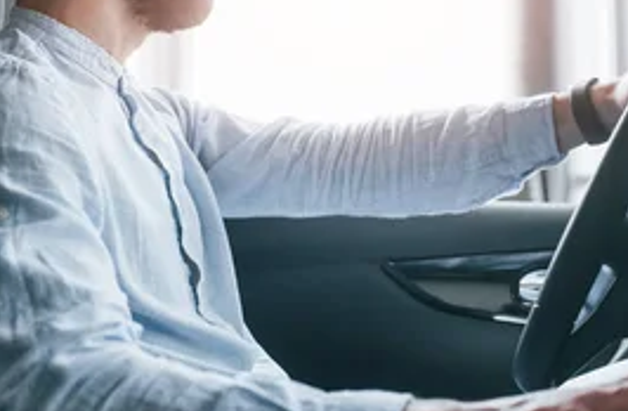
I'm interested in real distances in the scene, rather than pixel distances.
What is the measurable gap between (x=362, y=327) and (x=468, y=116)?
470 mm

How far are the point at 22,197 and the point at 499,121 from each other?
0.69 metres

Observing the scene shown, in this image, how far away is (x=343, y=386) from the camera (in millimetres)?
1861

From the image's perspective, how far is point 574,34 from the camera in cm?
357

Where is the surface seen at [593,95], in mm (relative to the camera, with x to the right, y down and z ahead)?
(339, -133, 1461)

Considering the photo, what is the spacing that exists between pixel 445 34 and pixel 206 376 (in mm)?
3033

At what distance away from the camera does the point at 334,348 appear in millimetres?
1880

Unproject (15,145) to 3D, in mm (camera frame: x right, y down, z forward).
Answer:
(-248, -51, 1060)

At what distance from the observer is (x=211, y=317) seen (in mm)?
1322

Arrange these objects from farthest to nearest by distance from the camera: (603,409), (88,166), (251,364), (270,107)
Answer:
(270,107)
(251,364)
(88,166)
(603,409)

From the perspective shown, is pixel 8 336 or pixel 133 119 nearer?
pixel 8 336

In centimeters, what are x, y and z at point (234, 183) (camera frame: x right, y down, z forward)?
(-10, -3, 163)

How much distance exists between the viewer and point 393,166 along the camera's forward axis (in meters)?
1.59

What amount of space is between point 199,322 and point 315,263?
672mm

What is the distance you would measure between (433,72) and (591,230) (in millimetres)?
2717

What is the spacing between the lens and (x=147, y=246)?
1235mm

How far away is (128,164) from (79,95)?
87 millimetres

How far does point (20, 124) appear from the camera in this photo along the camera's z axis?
108 centimetres

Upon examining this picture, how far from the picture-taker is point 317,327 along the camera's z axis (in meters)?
1.89

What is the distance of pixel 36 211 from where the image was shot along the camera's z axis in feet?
3.30

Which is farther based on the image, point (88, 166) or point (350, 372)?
point (350, 372)

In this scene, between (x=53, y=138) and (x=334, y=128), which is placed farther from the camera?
(x=334, y=128)

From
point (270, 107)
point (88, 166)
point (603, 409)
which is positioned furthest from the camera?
point (270, 107)
